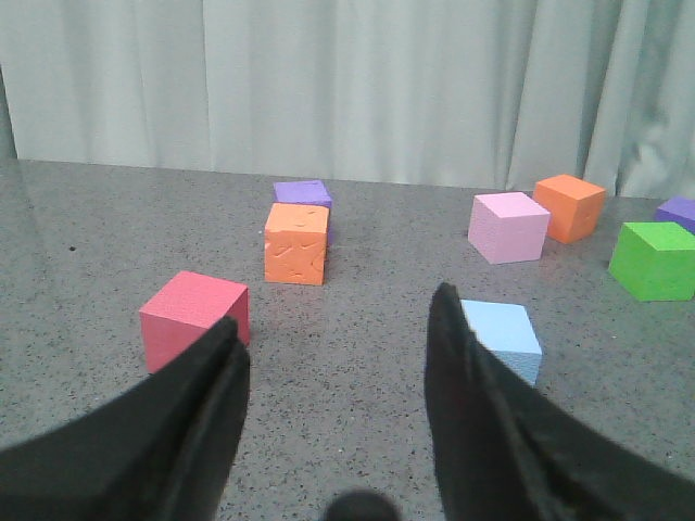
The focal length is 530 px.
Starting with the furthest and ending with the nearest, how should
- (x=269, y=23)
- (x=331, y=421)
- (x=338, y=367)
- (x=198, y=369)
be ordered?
(x=269, y=23)
(x=338, y=367)
(x=331, y=421)
(x=198, y=369)

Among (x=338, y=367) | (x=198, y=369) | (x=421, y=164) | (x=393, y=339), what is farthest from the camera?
(x=421, y=164)

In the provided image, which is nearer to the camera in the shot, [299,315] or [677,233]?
[299,315]

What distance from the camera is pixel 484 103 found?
0.744 metres

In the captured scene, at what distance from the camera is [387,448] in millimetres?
373

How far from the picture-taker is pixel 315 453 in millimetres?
366

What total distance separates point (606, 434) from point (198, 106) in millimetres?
639

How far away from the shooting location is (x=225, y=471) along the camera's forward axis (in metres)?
0.103

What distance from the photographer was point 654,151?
772 millimetres

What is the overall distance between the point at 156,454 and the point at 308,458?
1.033 feet

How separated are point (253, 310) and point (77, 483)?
45.0 centimetres

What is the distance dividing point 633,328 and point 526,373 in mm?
188

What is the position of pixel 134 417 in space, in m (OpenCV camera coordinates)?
(-0.030, 0.025, 0.075)

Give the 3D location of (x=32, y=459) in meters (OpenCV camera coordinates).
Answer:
(-0.038, 0.027, 0.064)

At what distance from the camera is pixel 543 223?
23.30 inches

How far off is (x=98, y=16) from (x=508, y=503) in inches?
31.71

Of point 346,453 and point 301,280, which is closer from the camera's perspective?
point 346,453

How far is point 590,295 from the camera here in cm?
55.7

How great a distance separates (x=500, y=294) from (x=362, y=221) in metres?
0.207

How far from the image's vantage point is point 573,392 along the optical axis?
431 mm

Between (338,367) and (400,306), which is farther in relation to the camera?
(400,306)

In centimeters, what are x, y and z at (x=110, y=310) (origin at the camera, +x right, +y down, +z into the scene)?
(-21.9, 6.9, 49.4)

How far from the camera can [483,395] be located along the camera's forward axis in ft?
0.289
